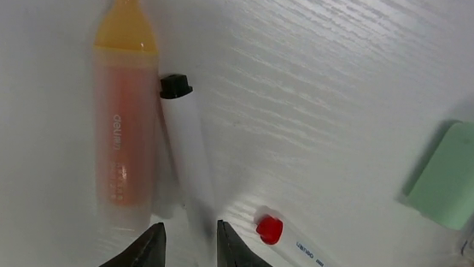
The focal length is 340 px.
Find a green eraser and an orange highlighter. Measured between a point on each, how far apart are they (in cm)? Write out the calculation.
Green eraser: at (444, 175), depth ≈ 13.7 cm
Orange highlighter: at (125, 131), depth ≈ 12.9 cm
Offset in the image plane ≈ 13.0 cm
Depth offset = 13.7 - 12.9 = 0.8 cm
Distance = √(offset in the image plane² + depth offset²) = √(13.0² + 0.8²) = 13.0 cm
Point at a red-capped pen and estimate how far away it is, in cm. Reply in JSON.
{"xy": [303, 251], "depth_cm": 16.9}
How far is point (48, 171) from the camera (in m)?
0.15
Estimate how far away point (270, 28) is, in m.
0.12
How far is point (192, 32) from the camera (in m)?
0.12
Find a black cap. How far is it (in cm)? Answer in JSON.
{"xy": [175, 86], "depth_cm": 12.4}
